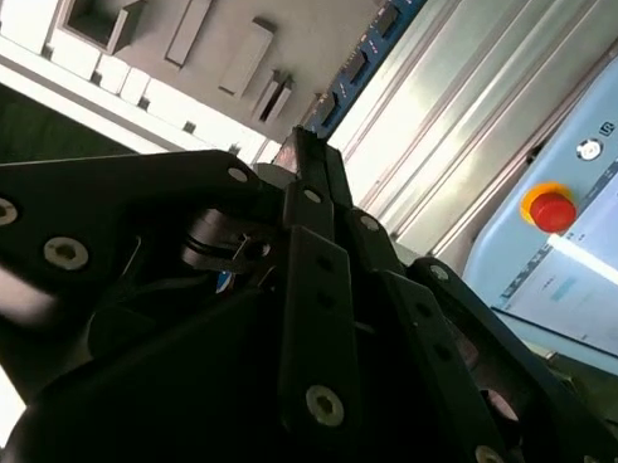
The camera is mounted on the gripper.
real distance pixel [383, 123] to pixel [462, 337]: 294 millimetres
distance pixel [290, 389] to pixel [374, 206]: 369 millimetres
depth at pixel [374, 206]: 429 millimetres
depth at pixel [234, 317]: 80 millimetres
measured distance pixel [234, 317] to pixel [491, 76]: 349 millimetres
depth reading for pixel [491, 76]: 369 millimetres
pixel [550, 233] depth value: 379 millimetres
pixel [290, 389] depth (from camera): 66 millimetres
